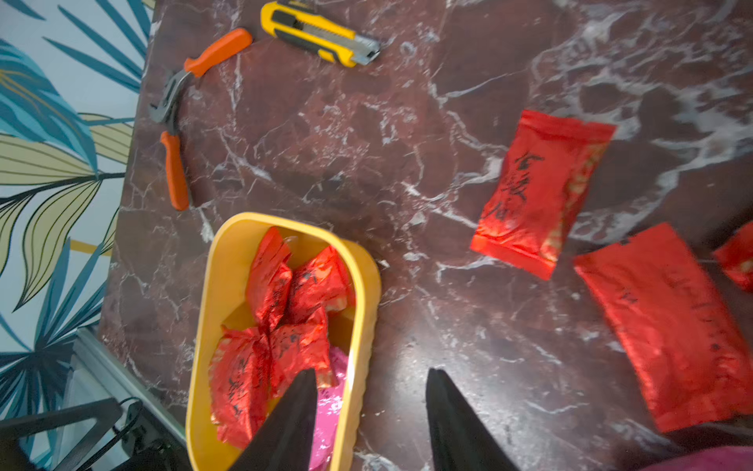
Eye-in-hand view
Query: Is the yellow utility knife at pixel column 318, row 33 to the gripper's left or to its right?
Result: left
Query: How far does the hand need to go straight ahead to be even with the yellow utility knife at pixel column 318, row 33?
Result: 254mm
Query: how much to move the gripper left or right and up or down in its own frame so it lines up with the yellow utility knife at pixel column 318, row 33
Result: 54mm left and 135mm up
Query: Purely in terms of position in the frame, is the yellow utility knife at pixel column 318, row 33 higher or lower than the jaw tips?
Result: higher
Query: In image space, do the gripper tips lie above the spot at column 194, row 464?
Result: yes
